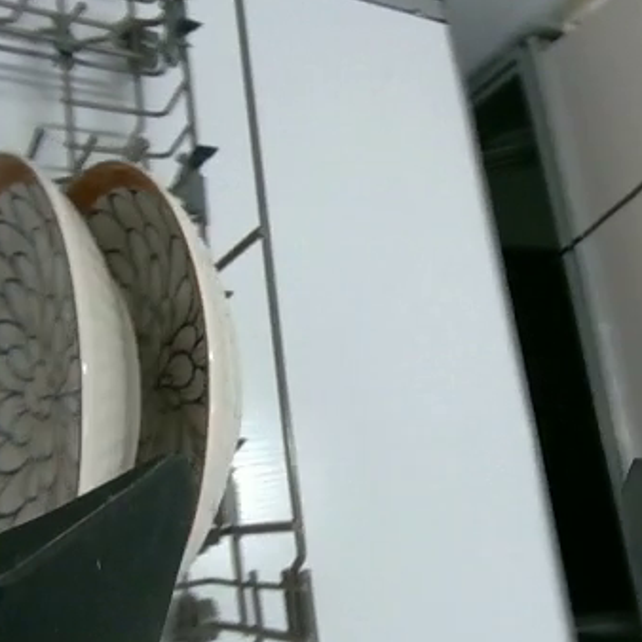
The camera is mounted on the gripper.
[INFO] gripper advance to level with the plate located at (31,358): 0.17 meters
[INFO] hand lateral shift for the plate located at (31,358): left: 0.19 meters
